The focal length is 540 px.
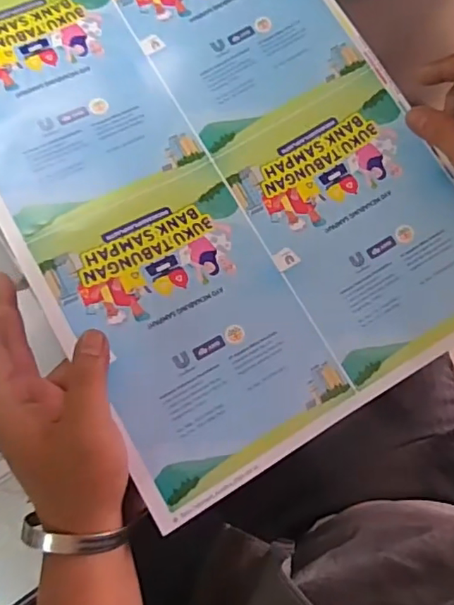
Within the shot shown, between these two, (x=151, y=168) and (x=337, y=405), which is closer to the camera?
(x=337, y=405)

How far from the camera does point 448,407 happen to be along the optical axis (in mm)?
516

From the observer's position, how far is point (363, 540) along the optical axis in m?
0.343

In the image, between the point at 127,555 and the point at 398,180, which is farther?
the point at 398,180

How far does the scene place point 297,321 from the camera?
0.403m

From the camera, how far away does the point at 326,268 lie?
16.15 inches

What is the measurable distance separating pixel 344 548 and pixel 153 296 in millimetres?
215

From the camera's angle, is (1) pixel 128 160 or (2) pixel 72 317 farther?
(1) pixel 128 160

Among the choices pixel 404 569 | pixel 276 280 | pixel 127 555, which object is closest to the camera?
pixel 404 569

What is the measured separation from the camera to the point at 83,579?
338 millimetres

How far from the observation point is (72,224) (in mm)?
414

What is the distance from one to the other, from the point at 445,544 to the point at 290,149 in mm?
303

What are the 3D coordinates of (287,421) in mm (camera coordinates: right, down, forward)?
(46, 85, 384)

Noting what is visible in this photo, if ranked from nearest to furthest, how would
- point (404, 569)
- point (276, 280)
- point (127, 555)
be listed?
point (404, 569) → point (127, 555) → point (276, 280)

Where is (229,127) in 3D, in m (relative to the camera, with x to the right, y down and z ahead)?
(0.005, -0.142, 0.436)

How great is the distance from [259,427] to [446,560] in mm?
145

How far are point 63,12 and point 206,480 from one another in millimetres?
388

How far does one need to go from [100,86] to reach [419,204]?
272 millimetres

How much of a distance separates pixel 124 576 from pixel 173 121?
332 mm

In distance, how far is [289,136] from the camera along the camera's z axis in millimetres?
430

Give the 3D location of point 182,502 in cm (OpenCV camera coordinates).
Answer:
(-2.7, 13.2, 36.5)

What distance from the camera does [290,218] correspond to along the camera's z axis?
0.420m

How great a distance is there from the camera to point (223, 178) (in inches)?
16.90
